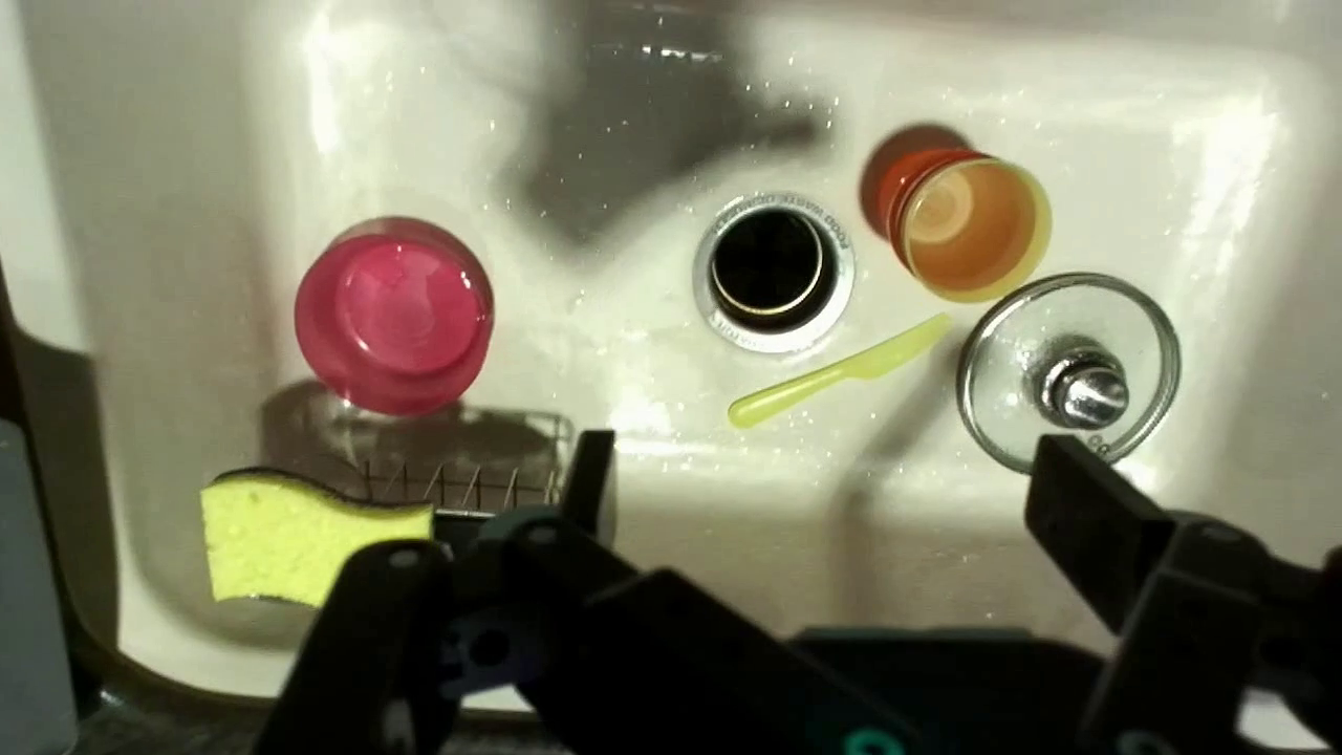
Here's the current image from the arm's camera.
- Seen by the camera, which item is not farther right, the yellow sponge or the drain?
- the yellow sponge
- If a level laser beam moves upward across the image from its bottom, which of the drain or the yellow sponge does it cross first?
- the yellow sponge
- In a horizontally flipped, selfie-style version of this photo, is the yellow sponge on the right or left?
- right
